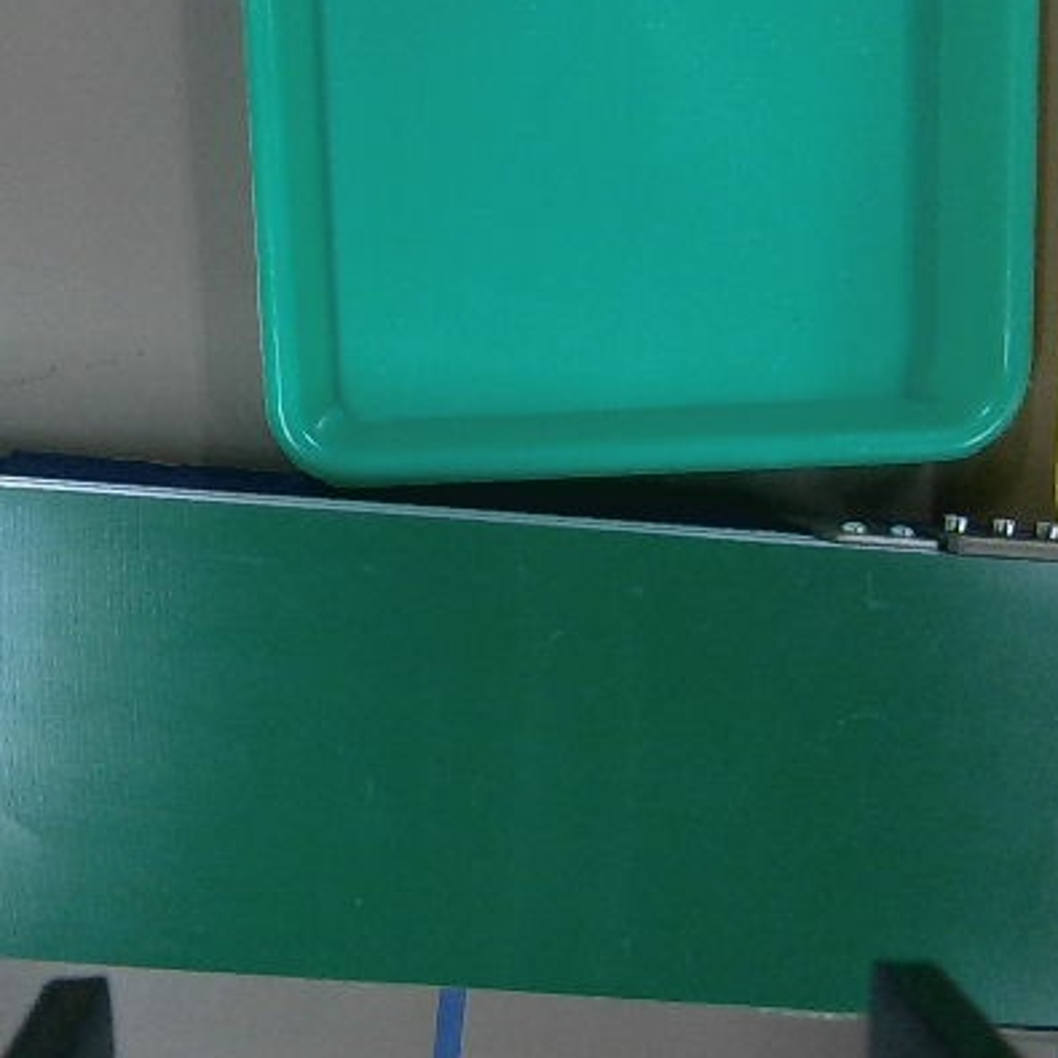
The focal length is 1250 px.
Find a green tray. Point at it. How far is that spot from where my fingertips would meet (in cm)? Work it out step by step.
Where the fingertips would meet: at (482, 997), depth ≈ 16.0 cm
Green tray: at (638, 188), depth ≈ 42.2 cm
Ahead = object depth - fingertip depth = 42.2 - 16.0 = 26.2 cm
Right of the fingertips ≈ 7.2 cm
Down from the fingertips ≈ -18.0 cm
Distance = √(ahead² + right² + down²) = √(26.2² + 7.2² + (-18.0)²) = 32.6 cm
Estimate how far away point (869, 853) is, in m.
0.390
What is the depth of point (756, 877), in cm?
39.1
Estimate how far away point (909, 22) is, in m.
0.414
